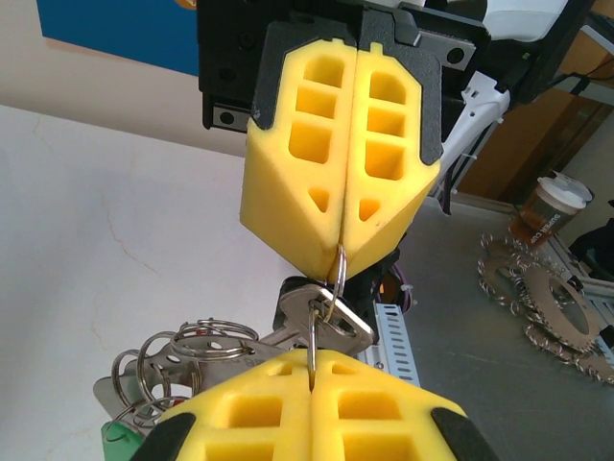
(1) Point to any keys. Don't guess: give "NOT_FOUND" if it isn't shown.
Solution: [336, 325]
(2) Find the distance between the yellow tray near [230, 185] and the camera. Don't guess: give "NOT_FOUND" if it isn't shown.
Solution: NOT_FOUND
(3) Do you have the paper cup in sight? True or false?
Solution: true
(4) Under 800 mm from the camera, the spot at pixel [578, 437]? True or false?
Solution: true
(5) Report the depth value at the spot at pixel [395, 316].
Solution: The spot at pixel [395, 316] sits about 546 mm away.
